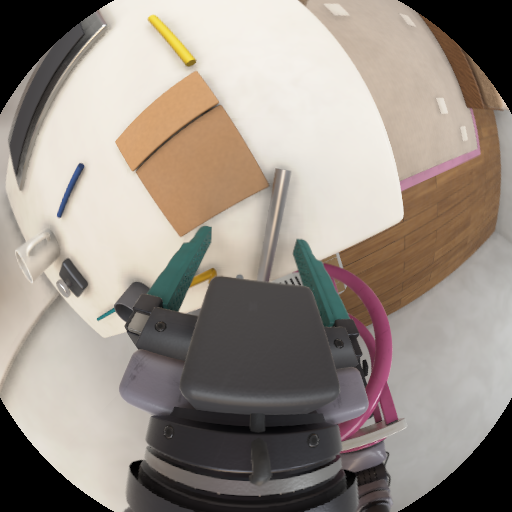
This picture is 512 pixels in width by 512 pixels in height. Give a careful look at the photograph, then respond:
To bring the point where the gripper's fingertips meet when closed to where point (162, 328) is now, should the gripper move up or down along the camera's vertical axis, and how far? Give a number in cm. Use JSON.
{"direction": "down", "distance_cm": 4.1}

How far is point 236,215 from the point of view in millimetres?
188

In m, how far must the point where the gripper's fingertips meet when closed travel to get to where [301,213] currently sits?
0.06

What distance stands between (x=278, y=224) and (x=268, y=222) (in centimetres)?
1.0

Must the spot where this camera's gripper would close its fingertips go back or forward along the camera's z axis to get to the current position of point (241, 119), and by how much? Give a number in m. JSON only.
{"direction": "back", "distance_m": 0.034}

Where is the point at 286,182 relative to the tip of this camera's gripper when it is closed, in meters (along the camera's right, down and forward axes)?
(0.031, -0.054, -0.014)

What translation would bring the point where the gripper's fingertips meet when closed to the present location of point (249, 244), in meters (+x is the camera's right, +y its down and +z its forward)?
(-0.005, 0.002, 0.039)

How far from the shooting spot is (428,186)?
76.5cm

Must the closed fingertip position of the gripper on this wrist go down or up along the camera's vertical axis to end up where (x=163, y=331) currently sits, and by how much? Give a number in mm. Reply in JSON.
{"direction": "down", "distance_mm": 42}

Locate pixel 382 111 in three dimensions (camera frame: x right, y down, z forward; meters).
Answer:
(0.712, -0.813, 0.565)

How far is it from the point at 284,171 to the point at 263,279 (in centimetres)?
12.6

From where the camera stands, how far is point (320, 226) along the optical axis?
19.3cm

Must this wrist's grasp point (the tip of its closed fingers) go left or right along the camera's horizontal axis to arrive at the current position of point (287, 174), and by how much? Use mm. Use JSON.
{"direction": "right", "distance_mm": 32}

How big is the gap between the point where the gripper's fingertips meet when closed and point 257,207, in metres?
0.04

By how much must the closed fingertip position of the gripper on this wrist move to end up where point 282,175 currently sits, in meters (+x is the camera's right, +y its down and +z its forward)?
(0.027, -0.059, -0.018)

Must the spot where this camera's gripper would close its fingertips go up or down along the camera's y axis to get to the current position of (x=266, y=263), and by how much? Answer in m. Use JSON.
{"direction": "down", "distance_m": 0.024}

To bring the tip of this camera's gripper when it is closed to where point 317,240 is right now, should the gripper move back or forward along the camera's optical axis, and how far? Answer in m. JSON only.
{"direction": "forward", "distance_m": 0.034}

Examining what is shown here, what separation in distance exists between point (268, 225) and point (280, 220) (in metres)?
0.01

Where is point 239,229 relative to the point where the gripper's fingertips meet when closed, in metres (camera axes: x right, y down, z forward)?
(-0.016, -0.015, 0.029)

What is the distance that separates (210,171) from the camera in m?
0.16
